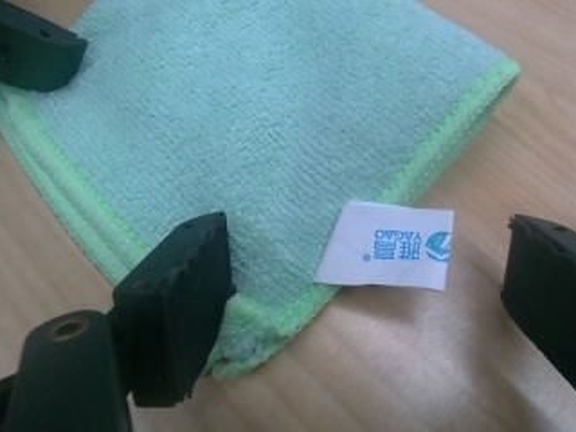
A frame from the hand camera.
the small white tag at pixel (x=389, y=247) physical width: 2.7 centimeters
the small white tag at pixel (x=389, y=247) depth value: 9.7 centimeters
